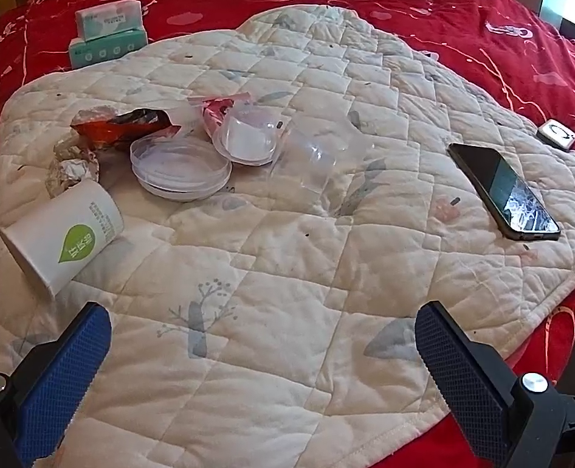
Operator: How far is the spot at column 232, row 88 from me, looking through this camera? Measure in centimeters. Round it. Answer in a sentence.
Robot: From the look of it, the spot at column 232, row 88 is 49 centimeters from the camera.
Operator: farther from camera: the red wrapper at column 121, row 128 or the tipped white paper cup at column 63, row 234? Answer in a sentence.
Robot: Comparing the tipped white paper cup at column 63, row 234 and the red wrapper at column 121, row 128, the more distant object is the red wrapper.
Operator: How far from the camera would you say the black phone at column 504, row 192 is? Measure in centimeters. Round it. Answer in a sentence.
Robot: In camera coordinates, the black phone at column 504, row 192 has a depth of 34 centimeters.
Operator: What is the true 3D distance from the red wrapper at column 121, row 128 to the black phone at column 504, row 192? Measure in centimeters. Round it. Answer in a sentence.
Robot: From the red wrapper at column 121, row 128 to the black phone at column 504, row 192 it is 38 centimeters.
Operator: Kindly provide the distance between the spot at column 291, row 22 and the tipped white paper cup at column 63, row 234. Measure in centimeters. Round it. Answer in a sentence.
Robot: The estimated distance from the tipped white paper cup at column 63, row 234 to the spot at column 291, row 22 is 66 centimeters.
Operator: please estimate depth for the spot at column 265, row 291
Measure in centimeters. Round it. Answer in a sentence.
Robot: The spot at column 265, row 291 lies at roughly 26 centimeters from the camera.
